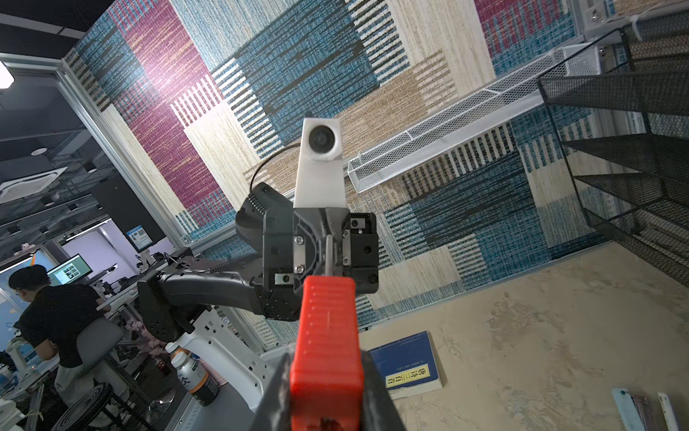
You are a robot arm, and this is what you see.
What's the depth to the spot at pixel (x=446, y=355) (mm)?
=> It's about 570 mm away.
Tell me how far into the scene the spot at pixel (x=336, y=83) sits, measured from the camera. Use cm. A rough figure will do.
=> It's 60 cm away.
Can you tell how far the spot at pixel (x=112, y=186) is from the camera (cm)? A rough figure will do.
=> It's about 76 cm away.
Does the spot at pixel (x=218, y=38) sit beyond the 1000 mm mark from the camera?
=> No
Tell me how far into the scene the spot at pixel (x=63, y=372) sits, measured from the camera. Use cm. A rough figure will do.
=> It's roughly 188 cm from the lens.
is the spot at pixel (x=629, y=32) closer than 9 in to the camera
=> No
